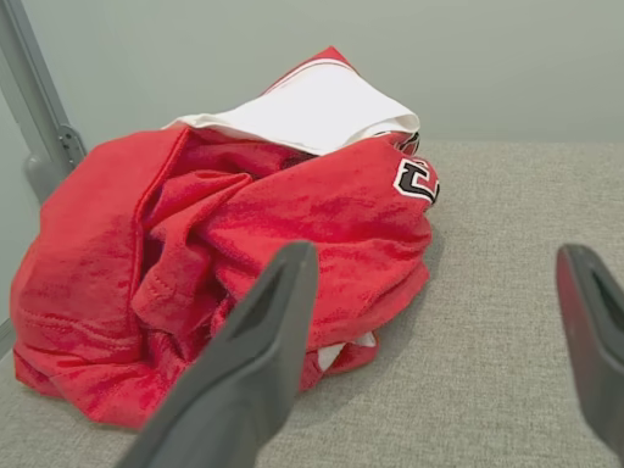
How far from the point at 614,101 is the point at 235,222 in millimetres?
592

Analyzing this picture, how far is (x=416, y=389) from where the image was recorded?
25.8 centimetres

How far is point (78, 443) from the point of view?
0.28 meters

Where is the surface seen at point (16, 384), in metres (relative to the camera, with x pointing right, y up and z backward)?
(-0.150, -0.078, -0.331)

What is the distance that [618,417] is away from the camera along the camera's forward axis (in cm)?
7.5

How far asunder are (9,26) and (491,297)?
78.2cm

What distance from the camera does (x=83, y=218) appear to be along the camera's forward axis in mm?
283

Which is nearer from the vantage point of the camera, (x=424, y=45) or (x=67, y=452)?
(x=67, y=452)

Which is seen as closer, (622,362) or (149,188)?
(622,362)

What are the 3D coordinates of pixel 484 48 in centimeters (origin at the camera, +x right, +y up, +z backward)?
(20.7, 22.4, -69.2)

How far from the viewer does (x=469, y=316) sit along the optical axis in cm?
28.6

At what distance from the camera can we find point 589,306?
0.278 ft

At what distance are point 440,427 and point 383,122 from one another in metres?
0.16

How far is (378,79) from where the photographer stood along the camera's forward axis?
760mm

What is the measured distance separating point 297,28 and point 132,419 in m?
0.60

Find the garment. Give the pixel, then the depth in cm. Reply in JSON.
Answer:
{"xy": [217, 251], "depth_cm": 26.4}

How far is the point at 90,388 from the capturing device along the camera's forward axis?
0.28m
